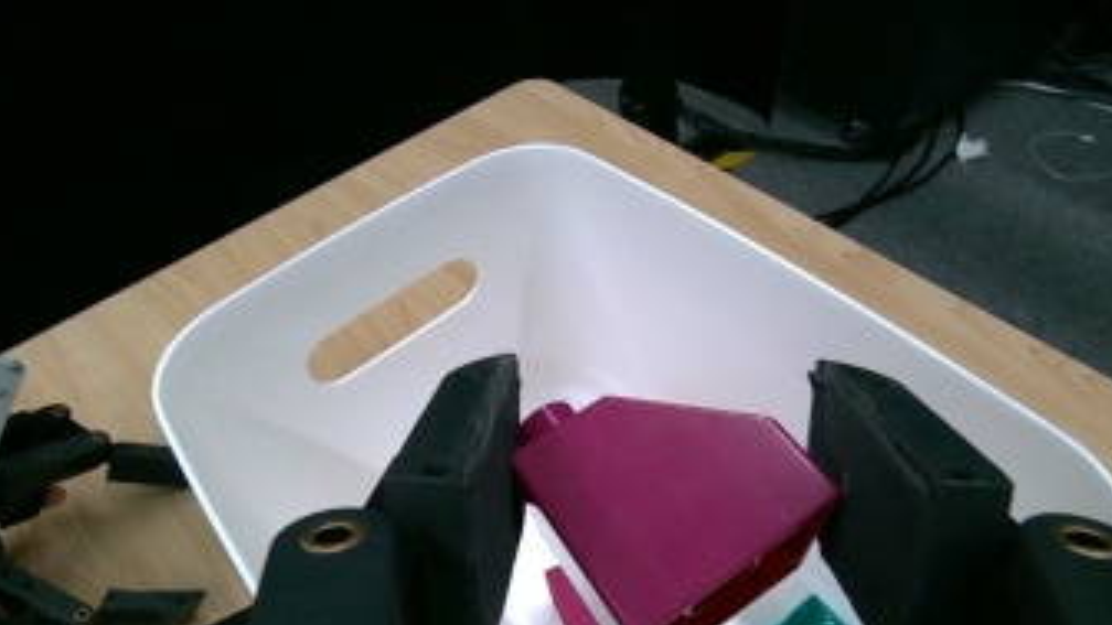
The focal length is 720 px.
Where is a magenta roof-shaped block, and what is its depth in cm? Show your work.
Pixel: (670, 494)
Endpoints: (588, 405), (740, 610)
Size in pixels = √((740 - 588)² + (610 - 405)²) = 255 px
Real size ≈ 3.5 cm
Depth = focal length × real size / size in pixels = 720 × 3.5 / 255 = 9.9 cm
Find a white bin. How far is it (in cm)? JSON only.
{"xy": [236, 352], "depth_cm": 26.1}
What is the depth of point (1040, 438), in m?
0.19
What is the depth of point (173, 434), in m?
0.22
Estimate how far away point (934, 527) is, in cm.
7.4
